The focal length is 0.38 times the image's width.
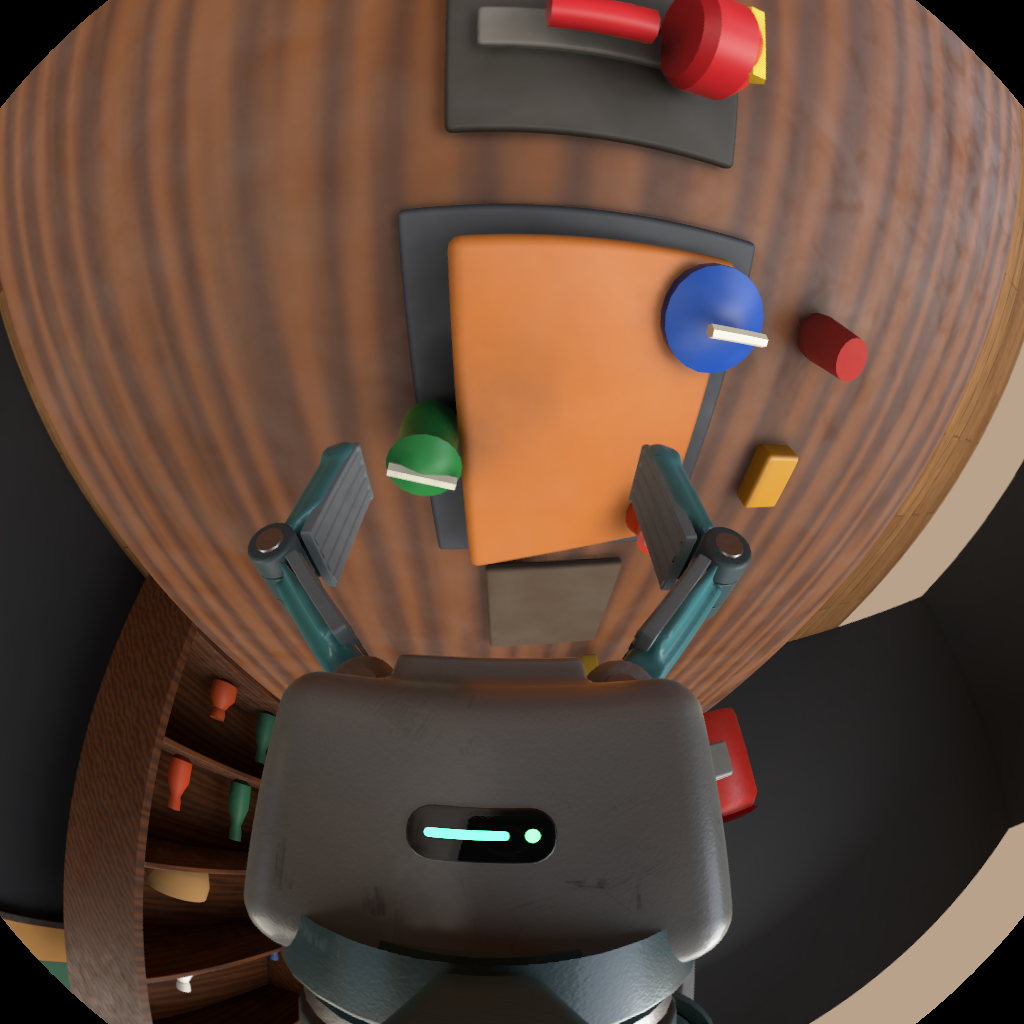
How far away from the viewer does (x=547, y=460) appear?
7.36 inches

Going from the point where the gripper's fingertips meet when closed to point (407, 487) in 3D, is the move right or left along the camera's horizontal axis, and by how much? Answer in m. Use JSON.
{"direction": "left", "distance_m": 0.039}

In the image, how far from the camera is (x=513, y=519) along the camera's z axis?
0.686 ft

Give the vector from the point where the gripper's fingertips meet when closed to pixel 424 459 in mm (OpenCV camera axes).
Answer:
(-30, -5, 13)

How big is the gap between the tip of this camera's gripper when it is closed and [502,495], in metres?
0.060

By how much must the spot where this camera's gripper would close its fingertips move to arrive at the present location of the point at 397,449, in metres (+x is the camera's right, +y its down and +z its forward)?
(-0.041, -0.009, 0.014)

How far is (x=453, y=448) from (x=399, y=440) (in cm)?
2.2

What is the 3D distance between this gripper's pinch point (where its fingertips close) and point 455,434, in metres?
0.043

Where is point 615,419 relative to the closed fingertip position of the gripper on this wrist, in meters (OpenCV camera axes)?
(0.053, -0.029, 0.044)

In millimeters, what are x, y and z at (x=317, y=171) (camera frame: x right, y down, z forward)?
(-79, -139, 103)

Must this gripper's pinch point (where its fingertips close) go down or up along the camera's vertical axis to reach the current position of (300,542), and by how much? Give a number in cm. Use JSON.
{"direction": "down", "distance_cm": 2.4}

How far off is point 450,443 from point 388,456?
2.6cm

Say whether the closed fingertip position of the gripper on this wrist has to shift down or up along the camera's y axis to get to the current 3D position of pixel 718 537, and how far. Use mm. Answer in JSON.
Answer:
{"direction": "down", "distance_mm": 22}

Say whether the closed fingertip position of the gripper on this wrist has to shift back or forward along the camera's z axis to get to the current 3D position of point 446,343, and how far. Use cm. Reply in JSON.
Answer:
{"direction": "forward", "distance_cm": 2.6}

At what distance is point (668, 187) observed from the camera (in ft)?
0.385

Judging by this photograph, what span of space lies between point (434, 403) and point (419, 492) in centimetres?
4.3

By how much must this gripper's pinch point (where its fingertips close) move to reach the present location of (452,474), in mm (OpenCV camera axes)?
(-20, 0, 22)

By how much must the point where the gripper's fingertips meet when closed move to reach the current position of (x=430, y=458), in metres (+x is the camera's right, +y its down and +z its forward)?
(-0.027, -0.005, 0.013)

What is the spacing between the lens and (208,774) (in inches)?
44.69

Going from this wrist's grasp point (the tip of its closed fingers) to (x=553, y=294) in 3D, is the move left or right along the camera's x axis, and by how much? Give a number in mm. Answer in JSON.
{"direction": "right", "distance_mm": 20}
